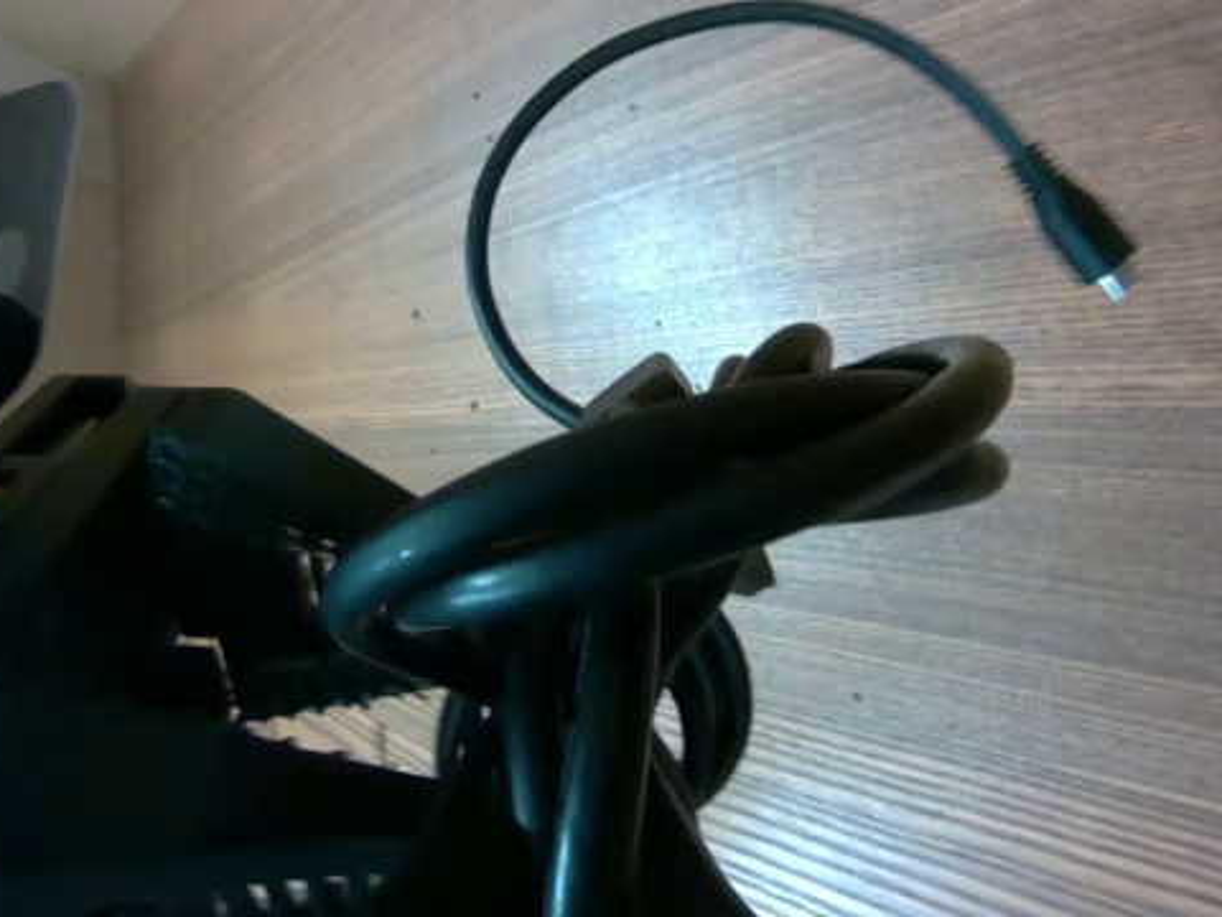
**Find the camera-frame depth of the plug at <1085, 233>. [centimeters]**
26.0 centimeters

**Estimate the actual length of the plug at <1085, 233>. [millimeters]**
55 millimeters

